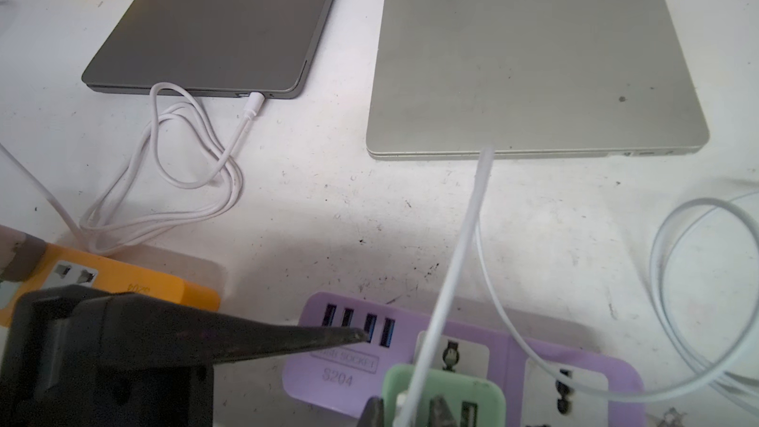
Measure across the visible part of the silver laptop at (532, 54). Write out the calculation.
Real span ≈ 21.2 cm
Edges: (378, 54), (681, 54)
Span in pixels = 681 - 378 = 303 px
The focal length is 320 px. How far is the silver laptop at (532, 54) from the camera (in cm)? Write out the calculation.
Depth = focal length * real span / span in pixels = 320 * 21.2 / 303 = 22.4 cm
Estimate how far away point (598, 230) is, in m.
0.192
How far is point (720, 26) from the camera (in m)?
0.235
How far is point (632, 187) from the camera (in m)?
0.199
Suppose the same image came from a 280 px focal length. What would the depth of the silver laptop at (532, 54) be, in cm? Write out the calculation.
Depth = focal length * real span / span in pixels = 280 * 21.2 / 303 = 19.6 cm
